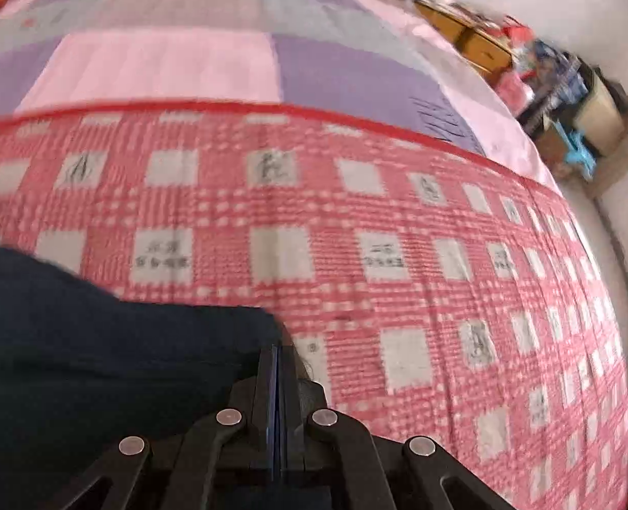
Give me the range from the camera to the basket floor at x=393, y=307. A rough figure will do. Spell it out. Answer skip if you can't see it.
skip
Point to a checked cloth. Answer skip if you can't see it.
x=392, y=261
For this image, determine the depth of the point at x=491, y=395. A rough figure will do. Spell it out.
one hundred seventy-five millimetres
